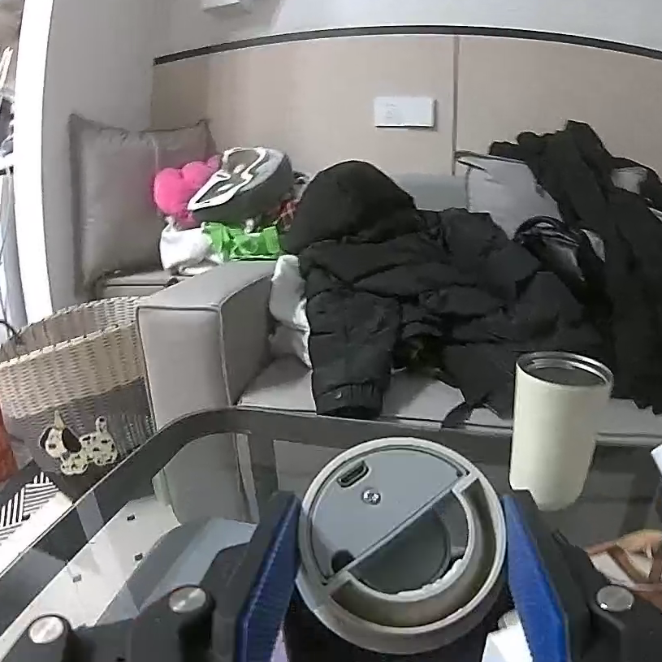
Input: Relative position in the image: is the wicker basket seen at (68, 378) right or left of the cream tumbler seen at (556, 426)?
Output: left
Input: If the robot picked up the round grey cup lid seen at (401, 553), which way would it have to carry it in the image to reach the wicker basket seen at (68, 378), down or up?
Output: up
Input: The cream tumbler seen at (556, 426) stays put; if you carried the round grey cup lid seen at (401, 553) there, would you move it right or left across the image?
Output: right
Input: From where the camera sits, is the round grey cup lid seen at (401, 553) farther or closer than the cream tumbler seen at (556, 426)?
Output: closer
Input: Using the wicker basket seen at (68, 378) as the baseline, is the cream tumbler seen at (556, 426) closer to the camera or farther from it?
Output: closer
